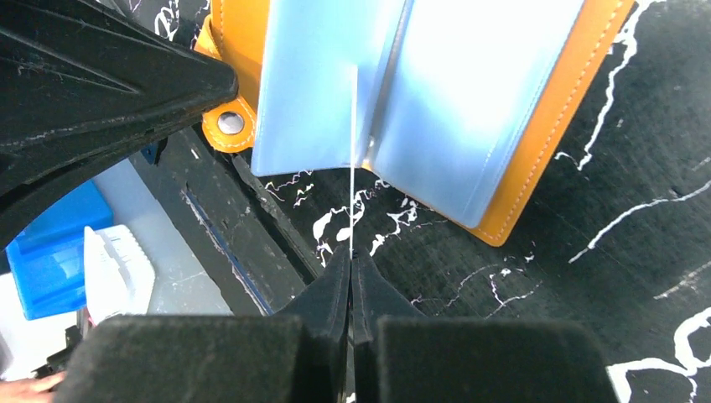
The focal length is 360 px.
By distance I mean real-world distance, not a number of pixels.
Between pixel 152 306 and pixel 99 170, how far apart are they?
1.488 ft

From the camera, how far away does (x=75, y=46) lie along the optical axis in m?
0.117

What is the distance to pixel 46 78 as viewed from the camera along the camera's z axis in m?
0.110

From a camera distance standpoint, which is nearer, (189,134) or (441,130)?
(441,130)

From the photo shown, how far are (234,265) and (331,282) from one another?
0.798ft

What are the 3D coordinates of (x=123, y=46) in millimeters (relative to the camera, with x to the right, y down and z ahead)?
(-80, -55, 124)

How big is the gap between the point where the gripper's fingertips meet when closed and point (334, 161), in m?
0.050

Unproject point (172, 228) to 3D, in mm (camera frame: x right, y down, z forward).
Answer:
(-194, 25, 381)

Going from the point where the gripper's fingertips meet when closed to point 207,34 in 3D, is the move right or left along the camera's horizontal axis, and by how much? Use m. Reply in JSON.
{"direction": "left", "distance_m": 0.055}

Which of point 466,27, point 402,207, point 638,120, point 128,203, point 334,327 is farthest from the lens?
point 128,203

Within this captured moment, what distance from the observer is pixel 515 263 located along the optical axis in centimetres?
16.3

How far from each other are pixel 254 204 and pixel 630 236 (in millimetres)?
239

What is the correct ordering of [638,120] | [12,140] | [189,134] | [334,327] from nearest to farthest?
[334,327], [12,140], [638,120], [189,134]

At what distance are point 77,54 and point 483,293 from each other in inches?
7.41

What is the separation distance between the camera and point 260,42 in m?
0.147

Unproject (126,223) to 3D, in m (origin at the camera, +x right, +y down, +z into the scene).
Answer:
(-0.298, 0.024, 0.468)

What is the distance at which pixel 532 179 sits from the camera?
145 millimetres

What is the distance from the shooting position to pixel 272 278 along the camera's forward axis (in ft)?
0.975

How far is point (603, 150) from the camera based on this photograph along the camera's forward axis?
0.424ft

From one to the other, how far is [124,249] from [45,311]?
0.725ft

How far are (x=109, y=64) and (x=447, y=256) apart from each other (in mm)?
161

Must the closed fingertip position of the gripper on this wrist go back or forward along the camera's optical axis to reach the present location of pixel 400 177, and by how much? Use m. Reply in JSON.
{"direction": "forward", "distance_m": 0.030}

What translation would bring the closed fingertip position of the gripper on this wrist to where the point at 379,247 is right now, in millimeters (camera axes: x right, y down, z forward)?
(15, 5, 61)

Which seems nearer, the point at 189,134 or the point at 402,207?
the point at 402,207

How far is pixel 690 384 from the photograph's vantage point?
0.135 m

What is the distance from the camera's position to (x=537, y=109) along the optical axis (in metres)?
0.136
